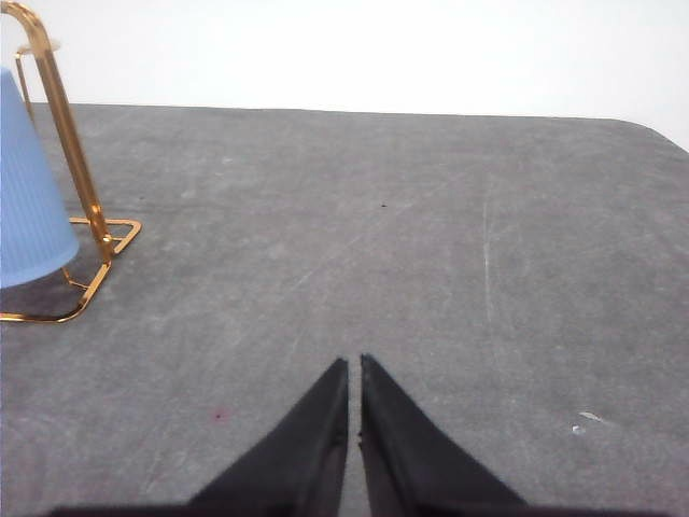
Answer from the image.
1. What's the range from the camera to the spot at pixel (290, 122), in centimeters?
65.1 centimeters
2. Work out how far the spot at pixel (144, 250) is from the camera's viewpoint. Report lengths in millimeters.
381 millimeters
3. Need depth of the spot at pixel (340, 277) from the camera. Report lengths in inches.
14.1 inches
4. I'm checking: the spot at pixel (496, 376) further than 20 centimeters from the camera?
yes
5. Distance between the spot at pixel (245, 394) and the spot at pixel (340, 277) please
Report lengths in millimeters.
120 millimeters
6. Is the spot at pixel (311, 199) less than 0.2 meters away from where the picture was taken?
no
